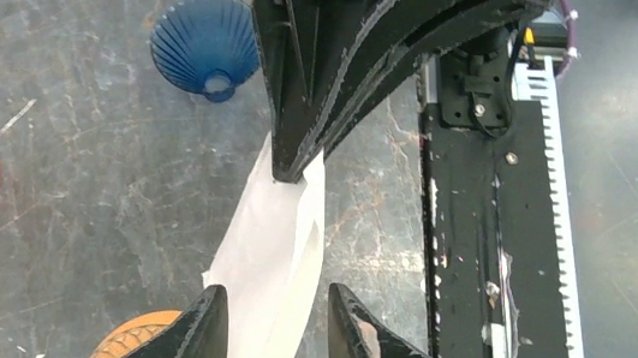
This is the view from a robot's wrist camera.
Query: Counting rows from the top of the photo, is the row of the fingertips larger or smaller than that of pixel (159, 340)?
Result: The row number is smaller for the fingertips.
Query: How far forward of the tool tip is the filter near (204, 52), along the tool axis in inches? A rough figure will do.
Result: In the gripper's forward direction, the gap from the tips to the filter near (204, 52) measures 13 inches.
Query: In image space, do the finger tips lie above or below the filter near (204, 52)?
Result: The finger tips appear below the filter near (204, 52) in the picture.
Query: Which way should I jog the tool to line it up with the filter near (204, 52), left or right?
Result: The filter near (204, 52) lies to the gripper's left.
